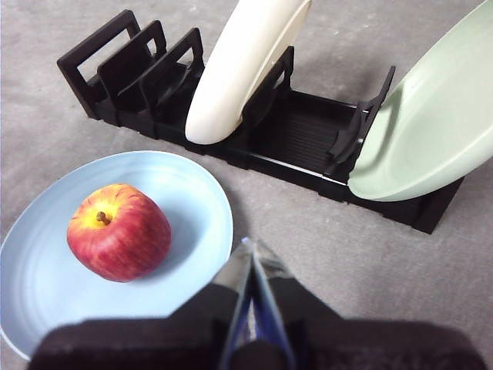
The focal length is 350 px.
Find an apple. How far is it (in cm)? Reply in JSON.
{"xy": [119, 230], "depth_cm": 24.2}
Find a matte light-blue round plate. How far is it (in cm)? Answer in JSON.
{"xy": [50, 292], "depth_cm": 28.8}
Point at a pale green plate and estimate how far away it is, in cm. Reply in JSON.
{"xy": [430, 135], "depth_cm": 27.5}
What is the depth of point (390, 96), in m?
0.356
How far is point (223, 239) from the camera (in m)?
0.295
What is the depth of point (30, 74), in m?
0.494
